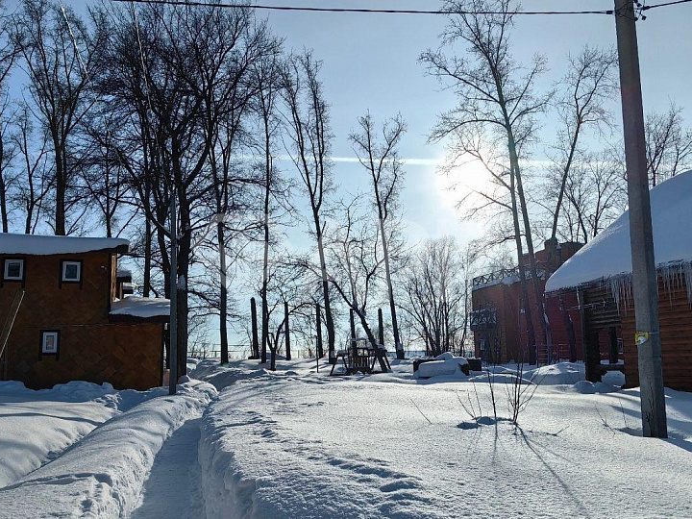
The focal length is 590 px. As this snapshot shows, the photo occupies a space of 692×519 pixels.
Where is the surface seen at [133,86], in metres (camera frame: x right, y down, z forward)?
(-7.80, -6.32, 21.48)

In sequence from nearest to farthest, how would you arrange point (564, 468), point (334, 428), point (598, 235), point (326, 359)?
point (564, 468) → point (334, 428) → point (598, 235) → point (326, 359)

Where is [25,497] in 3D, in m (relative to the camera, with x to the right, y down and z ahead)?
(-2.54, 1.88, 4.64)

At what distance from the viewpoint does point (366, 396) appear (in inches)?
415

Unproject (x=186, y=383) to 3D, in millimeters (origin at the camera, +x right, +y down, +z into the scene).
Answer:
(-5394, 4220, 19893)

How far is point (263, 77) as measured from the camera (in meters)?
26.2

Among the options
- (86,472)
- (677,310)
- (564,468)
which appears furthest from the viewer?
(677,310)

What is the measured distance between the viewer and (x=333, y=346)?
109 ft

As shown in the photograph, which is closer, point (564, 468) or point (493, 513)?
point (493, 513)

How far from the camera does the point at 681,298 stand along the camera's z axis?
1188 centimetres

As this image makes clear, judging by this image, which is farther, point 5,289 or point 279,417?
point 5,289

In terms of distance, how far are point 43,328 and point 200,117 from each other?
1005cm

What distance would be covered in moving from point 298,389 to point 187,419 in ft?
8.22

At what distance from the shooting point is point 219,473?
5.49 metres

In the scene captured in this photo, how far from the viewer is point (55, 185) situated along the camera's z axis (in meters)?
26.9

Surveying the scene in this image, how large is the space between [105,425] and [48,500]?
6.23m

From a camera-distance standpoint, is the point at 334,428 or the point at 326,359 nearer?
the point at 334,428

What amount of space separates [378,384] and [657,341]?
810cm

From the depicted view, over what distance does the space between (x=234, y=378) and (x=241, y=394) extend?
880 centimetres

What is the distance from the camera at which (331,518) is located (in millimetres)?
3427

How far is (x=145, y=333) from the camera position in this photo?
788 inches

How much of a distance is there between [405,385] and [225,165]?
59.0ft

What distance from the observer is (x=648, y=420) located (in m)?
6.28
